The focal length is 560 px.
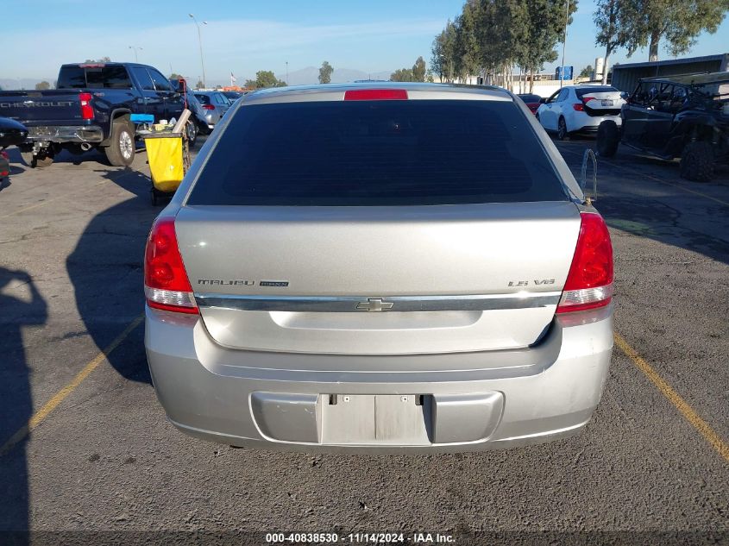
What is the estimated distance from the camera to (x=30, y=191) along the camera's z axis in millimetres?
10297

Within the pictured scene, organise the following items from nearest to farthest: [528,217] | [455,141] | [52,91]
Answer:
[528,217] < [455,141] < [52,91]

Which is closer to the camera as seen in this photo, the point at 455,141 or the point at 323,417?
the point at 323,417

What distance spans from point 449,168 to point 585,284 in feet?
2.40

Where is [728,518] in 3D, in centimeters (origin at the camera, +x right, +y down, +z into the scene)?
(153, 104, 235)

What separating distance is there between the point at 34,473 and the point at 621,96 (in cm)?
1628

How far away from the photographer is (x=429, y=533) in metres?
2.32

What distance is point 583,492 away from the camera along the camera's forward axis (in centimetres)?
253

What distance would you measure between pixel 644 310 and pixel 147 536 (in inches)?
159

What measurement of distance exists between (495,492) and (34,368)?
308 cm

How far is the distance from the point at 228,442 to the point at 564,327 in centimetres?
142

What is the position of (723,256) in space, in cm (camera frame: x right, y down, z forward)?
(386, -18, 600)

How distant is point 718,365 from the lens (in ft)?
12.0

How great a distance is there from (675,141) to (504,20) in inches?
1458

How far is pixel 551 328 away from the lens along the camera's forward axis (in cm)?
217

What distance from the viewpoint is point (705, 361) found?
3.72 m

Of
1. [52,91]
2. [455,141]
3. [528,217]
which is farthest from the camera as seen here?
[52,91]

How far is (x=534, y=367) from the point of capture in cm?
211

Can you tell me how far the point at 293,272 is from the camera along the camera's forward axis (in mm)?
2092

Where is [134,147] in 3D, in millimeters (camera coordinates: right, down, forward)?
(-5361, -2931, 12992)

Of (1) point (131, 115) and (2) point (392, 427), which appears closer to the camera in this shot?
(2) point (392, 427)

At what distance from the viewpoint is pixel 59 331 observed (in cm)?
432

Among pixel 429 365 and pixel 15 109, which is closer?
pixel 429 365
